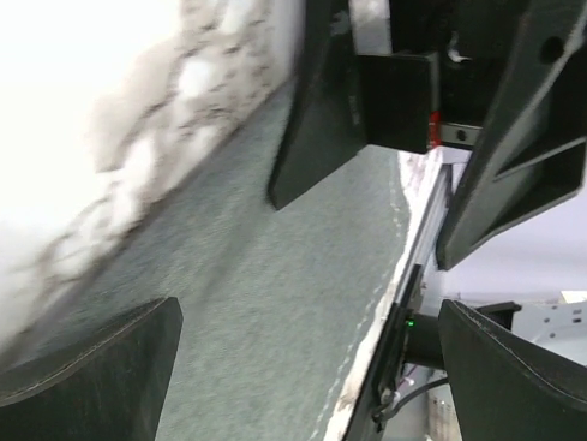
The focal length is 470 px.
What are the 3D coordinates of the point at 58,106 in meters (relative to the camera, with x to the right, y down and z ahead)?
(-0.062, -0.030, 0.130)

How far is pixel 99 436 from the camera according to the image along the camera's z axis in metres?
0.097

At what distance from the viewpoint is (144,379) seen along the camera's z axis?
120mm

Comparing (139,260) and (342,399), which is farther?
(342,399)

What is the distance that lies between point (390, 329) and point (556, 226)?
416 millimetres

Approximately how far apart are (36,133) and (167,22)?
62mm

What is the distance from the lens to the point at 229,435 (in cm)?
22.3

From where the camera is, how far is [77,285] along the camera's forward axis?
140 millimetres

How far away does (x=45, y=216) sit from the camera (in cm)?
13.0

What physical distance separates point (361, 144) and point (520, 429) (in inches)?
7.92

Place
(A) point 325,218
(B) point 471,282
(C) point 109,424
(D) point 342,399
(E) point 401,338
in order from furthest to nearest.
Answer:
(B) point 471,282, (E) point 401,338, (D) point 342,399, (A) point 325,218, (C) point 109,424

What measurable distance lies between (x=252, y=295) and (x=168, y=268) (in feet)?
0.211

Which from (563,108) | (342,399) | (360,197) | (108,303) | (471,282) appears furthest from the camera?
(471,282)

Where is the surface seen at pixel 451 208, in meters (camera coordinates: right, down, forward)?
(0.056, -0.004, 0.164)

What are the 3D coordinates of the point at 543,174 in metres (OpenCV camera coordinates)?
(0.105, -0.019, 0.192)

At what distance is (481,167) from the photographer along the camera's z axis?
16.2cm

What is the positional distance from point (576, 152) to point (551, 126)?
0.015 m

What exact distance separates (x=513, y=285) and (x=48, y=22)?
88.6 cm

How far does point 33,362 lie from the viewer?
0.096 m

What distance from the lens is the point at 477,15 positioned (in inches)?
7.72

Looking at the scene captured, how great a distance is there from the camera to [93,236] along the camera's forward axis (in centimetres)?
14.5

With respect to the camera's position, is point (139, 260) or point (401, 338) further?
point (401, 338)

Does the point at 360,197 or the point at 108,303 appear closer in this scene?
the point at 108,303
